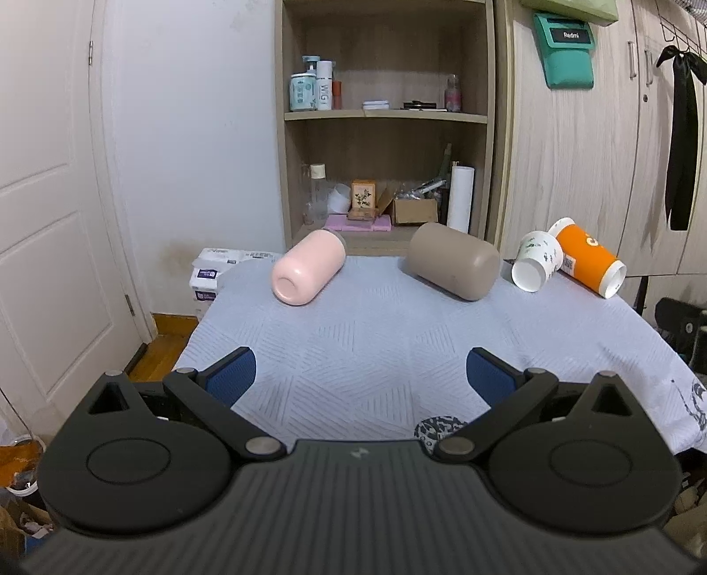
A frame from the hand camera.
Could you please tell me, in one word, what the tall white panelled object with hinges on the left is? Door
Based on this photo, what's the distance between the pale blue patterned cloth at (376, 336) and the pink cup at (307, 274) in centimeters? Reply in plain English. roughly 10.3 cm
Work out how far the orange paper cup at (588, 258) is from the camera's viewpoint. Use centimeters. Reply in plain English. The orange paper cup at (588, 258) sits about 40.4 cm away.
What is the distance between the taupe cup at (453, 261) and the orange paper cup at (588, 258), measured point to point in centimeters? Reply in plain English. Approximately 23.2 cm.
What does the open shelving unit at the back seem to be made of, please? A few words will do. Wood or wood-effect board
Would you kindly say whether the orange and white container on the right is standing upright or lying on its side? Lying on its side
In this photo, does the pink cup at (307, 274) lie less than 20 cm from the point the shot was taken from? no
